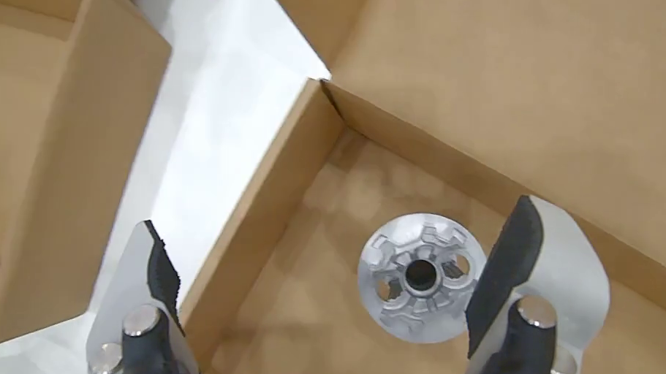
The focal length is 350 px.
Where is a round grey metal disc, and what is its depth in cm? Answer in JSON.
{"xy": [420, 266], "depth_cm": 15.7}
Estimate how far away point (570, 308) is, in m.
0.08
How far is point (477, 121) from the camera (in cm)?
13.9
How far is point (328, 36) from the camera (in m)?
0.14
